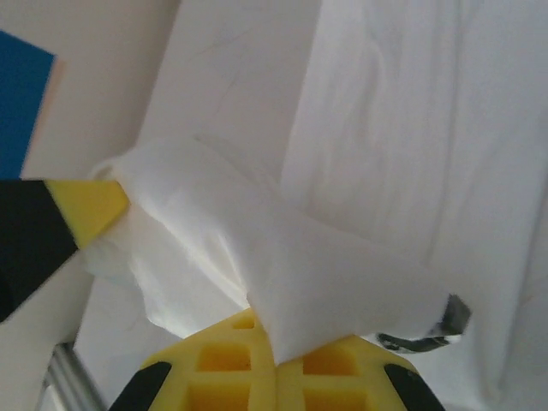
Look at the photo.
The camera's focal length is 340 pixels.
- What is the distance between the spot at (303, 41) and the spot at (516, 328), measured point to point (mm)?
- about 315 millimetres
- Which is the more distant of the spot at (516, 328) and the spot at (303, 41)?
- the spot at (303, 41)
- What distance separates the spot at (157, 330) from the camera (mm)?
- about 429 millimetres
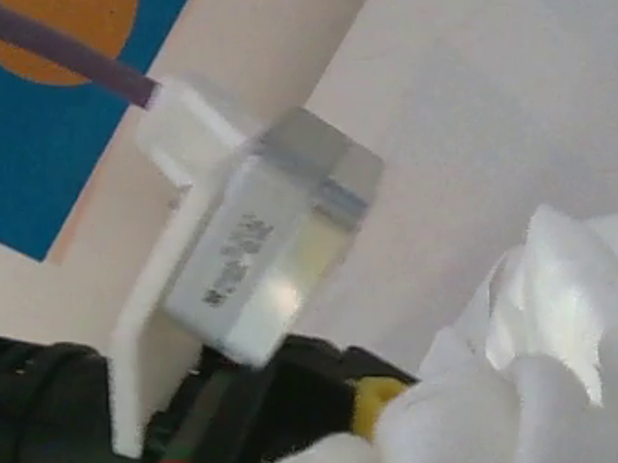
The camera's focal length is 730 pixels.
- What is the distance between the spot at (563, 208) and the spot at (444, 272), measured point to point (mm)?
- about 78 millimetres
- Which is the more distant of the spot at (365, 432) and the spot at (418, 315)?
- the spot at (418, 315)
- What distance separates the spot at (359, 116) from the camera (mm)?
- about 594 millimetres
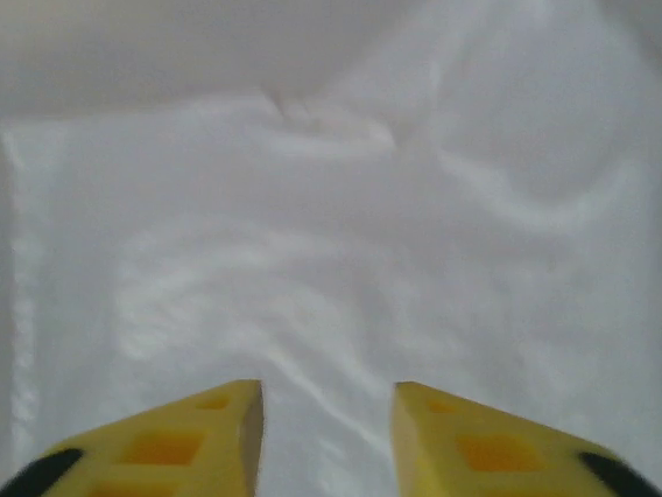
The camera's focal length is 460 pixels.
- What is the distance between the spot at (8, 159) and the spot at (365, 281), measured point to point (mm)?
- about 459 millimetres
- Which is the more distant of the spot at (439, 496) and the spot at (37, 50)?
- the spot at (37, 50)
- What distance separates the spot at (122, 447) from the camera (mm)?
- about 65 millimetres
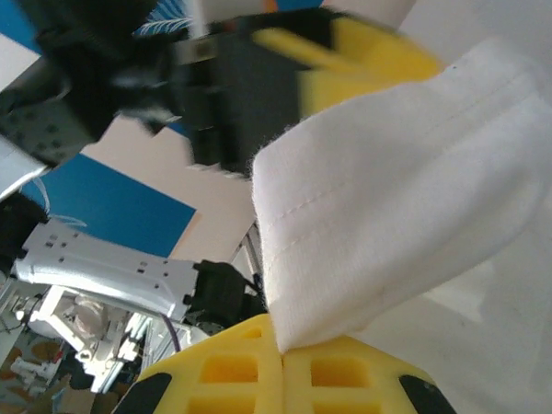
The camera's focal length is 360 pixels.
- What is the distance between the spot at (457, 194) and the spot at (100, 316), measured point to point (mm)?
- about 1436 millimetres
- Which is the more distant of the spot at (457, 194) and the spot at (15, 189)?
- the spot at (15, 189)
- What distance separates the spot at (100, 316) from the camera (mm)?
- about 1288 millimetres
